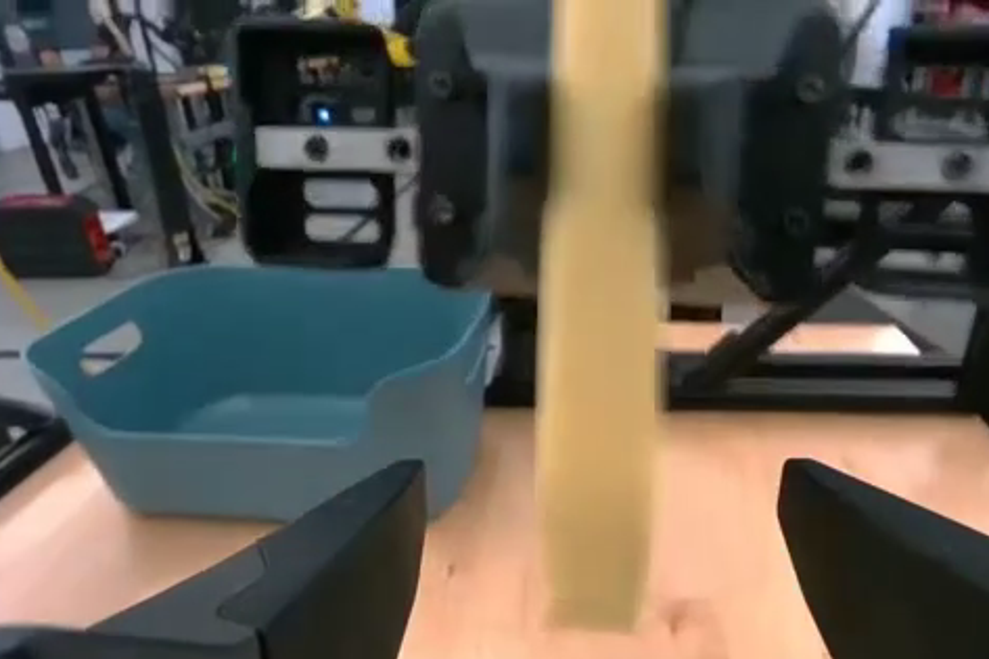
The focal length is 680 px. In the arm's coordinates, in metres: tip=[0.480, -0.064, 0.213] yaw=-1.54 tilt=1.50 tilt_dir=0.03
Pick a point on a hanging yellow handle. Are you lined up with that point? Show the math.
Hanging yellow handle: pixel (596, 419)
Going straight down, the gripper lands at: (605, 501)
Error right in the picture ≈ -0.002 m
Error up in the picture ≈ -0.003 m
Picture right, in the arm's axes = (cos(yaw), sin(yaw)) = (cos(-1.54), sin(-1.54)) = (0.031, -1.000)
Picture up, in the arm's axes = (-sin(yaw), cos(yaw)) = (1.000, 0.031)
Move = error right * picture right + error up * picture up = -0.002 * (0.031, -1.000) + (-0.003) * (1.000, 0.031) = (-0.003, 0.002) m
New position = tip + move = (0.480, -0.064) + (-0.003, 0.002) = (0.477, -0.062) m
Length of the move = sqrt((-0.003)^2 + 0.002^2) = 0.004 m
Lined up (within 0.02 m)? 0.004 < 0.02, so yes
